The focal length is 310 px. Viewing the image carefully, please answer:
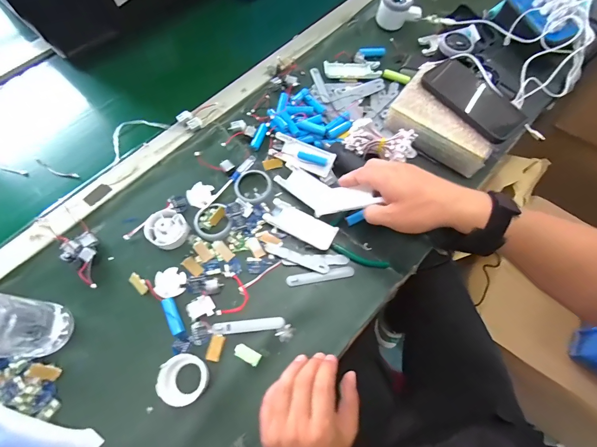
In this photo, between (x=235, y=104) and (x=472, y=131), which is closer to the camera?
(x=472, y=131)

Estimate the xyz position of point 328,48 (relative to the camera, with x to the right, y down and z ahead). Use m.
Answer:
(0.058, -0.337, 0.587)

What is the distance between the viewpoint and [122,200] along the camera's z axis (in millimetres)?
474

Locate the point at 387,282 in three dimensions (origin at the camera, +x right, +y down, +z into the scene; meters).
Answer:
(0.131, 0.086, 0.450)

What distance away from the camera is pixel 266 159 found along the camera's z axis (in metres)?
0.499

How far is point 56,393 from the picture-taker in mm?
374

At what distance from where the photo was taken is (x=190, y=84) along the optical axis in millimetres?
592

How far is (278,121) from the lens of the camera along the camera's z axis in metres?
0.510

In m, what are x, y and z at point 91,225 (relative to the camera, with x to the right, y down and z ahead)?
(-0.306, 0.002, 0.450)

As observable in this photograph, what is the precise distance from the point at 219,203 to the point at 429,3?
0.647 meters

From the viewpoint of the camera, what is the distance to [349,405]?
0.363m

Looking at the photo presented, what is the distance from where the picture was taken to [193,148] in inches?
19.90

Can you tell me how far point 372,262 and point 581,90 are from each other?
125.0 centimetres

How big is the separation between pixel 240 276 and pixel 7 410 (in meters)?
0.304

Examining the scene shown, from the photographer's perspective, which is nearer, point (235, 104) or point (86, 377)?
point (86, 377)

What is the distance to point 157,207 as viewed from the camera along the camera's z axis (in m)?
0.479

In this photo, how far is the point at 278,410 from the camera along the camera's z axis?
1.108 ft

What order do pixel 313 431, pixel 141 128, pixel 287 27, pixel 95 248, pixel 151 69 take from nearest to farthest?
pixel 313 431 → pixel 95 248 → pixel 141 128 → pixel 151 69 → pixel 287 27

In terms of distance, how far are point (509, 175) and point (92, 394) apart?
0.952m

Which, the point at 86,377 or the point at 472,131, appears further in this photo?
the point at 472,131

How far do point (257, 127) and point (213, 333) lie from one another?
0.337m

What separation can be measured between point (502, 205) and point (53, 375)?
55.4 cm

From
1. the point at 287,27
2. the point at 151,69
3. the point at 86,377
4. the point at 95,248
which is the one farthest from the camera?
the point at 287,27
